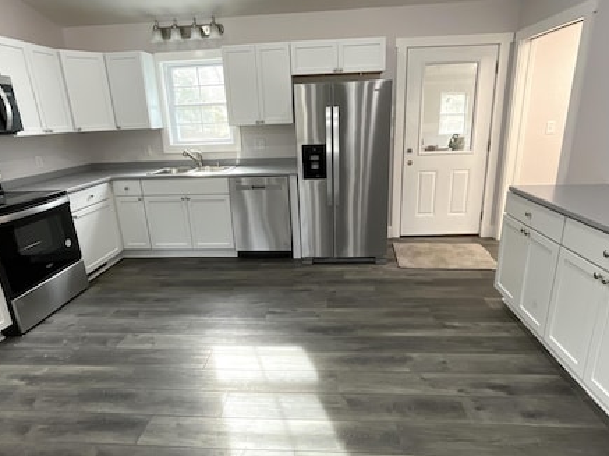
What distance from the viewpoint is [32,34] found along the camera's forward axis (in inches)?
144

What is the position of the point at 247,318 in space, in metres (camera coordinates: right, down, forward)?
(-0.44, 0.70, 2.79)

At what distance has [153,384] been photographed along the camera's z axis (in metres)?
2.14

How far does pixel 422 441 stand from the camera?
171cm

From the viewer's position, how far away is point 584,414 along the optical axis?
5.99 feet

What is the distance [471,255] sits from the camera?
3.75 meters

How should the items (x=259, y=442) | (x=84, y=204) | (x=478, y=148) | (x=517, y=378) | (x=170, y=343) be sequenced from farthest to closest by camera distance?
(x=478, y=148) → (x=84, y=204) → (x=170, y=343) → (x=517, y=378) → (x=259, y=442)

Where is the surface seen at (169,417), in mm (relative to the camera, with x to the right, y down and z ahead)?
(-713, 999, 1899)

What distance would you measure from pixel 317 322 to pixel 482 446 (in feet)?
4.24

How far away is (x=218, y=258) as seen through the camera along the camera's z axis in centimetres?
399

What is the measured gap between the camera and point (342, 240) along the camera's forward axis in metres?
3.69

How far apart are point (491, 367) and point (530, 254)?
777 mm

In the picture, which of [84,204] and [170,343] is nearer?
[170,343]

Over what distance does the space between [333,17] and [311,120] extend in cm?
135

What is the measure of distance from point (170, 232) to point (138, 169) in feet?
3.28

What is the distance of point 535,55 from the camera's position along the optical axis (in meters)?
3.63

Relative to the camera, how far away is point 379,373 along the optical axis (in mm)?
2155

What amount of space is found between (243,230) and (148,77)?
1.99 meters

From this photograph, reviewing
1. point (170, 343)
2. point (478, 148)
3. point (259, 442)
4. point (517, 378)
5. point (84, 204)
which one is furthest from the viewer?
point (478, 148)

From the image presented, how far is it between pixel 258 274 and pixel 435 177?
2.32 m

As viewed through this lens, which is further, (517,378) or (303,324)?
(303,324)

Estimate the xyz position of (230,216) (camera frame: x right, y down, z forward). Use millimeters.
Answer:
(-786, -119, 3807)

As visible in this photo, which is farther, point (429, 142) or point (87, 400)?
point (429, 142)
